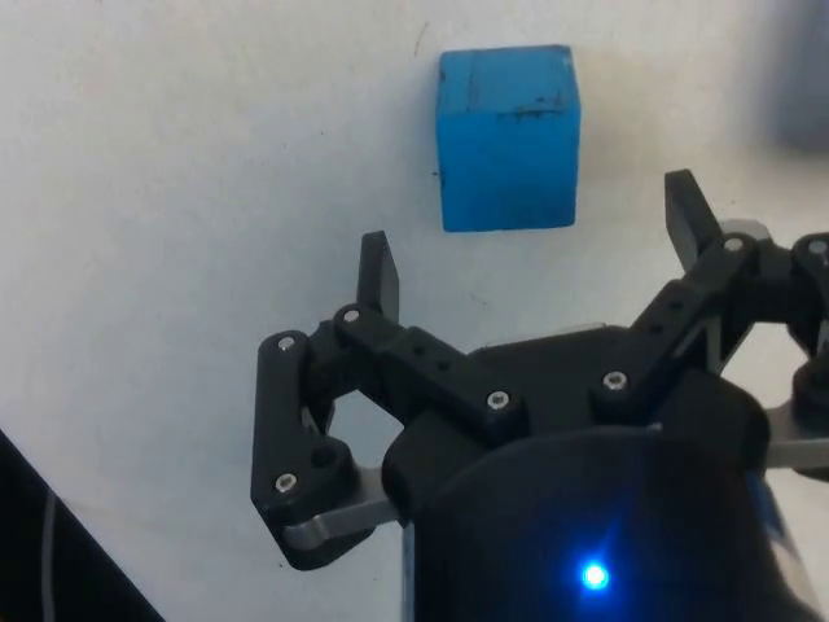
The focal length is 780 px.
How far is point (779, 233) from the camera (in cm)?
34.9
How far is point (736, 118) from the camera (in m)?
0.314
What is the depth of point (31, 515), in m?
0.529
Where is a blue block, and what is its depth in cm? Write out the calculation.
Location: (508, 136)
Edges: (504, 49), (512, 230)
Size in the image = sqrt((512 - 504)^2 + (230 - 49)^2) = 181 px
Real size: about 6.8 cm
Depth = focal length * real size / size in the image = 780 * 6.8 / 181 = 29.3 cm
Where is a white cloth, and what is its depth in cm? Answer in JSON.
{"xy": [196, 157], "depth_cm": 34.2}
